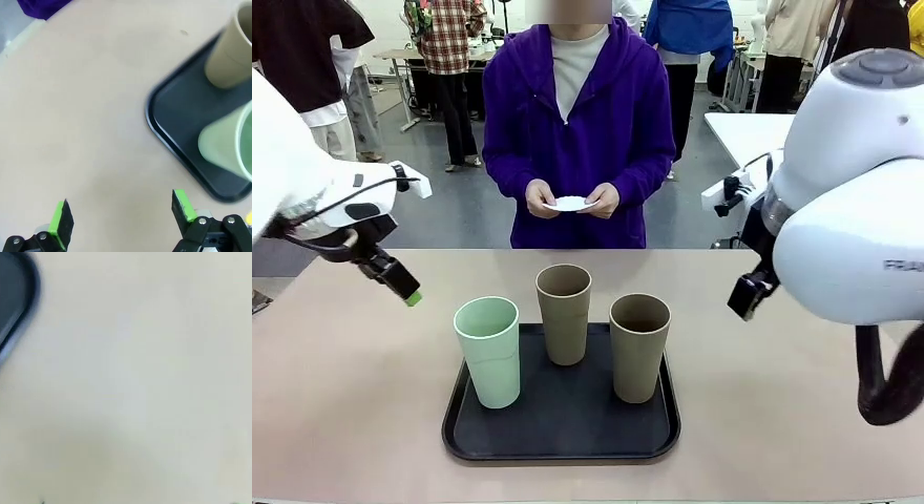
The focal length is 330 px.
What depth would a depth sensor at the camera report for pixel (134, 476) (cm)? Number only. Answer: 32.4
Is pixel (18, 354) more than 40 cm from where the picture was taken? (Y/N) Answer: N.
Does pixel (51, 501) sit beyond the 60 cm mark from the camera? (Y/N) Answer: N.
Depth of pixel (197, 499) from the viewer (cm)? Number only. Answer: 34.1
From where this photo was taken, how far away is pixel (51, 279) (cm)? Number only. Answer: 30.5
